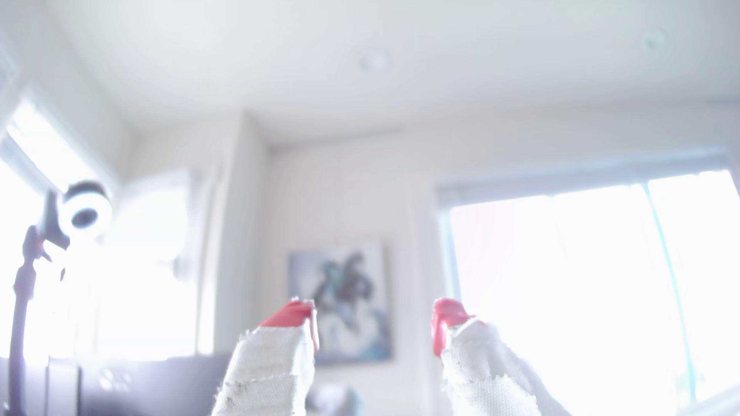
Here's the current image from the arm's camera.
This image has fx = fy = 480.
Can you tell how far point (x=550, y=182) is from the camera (centimeters)? Round it. Return JSON.

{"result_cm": 142}

